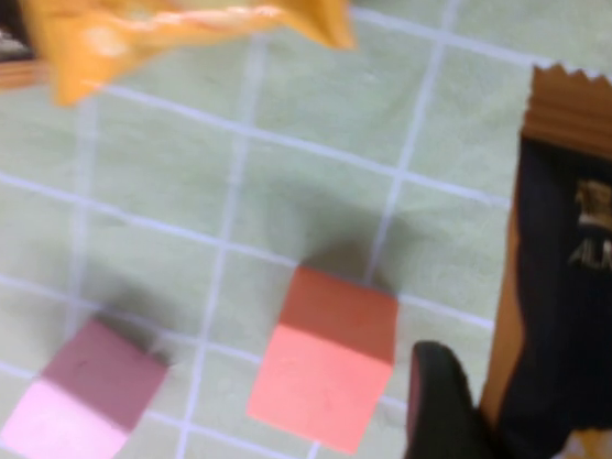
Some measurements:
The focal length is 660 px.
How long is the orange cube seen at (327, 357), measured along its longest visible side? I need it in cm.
4.8 centimeters.

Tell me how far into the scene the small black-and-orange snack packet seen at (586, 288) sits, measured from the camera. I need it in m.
0.084 meters.

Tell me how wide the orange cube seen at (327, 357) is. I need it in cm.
3.4 centimeters.

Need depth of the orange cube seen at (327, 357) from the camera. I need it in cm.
18.1 centimeters.

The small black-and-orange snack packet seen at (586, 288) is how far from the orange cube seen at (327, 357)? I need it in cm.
10.6 centimeters.

